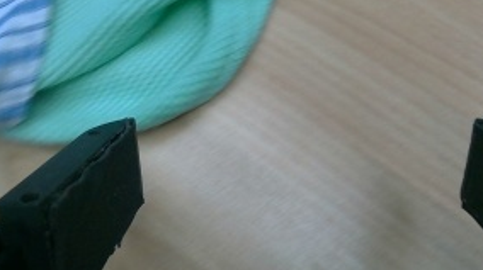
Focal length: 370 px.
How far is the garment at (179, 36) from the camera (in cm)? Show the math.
Real span ≈ 7.0 cm
Edge pixels: (52, 9), (249, 51)
Span in the image = √((249 − 52)² + (51 − 9)²) = 201 px
Depth = focal length × real span ÷ span in the image = 370 × 7.0 ÷ 201 = 12.9 cm
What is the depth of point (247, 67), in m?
0.134
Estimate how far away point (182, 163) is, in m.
0.117
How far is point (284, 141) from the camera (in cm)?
12.3
